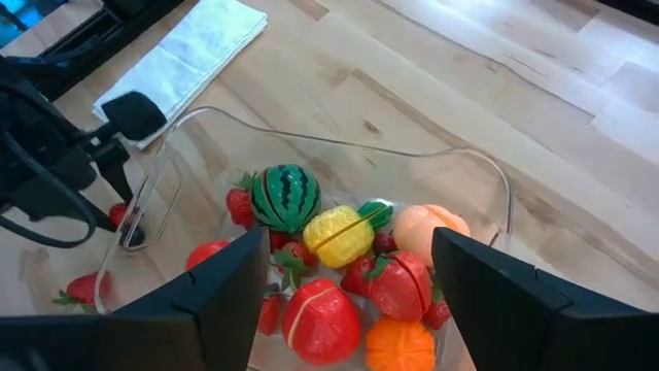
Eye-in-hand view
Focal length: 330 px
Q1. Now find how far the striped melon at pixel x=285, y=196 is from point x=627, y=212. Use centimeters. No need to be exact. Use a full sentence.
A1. The segment joining point x=627, y=212 and the striped melon at pixel x=285, y=196 has a length of 29 cm.

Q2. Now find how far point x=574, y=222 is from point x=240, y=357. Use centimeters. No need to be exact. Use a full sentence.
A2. The segment joining point x=240, y=357 and point x=574, y=222 has a length of 31 cm.

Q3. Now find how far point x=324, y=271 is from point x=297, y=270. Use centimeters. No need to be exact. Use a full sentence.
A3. The segment joining point x=297, y=270 and point x=324, y=271 has a length of 3 cm.

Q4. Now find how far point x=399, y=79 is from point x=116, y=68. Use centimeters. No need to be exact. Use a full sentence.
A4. The segment joining point x=116, y=68 and point x=399, y=79 has a length of 39 cm.

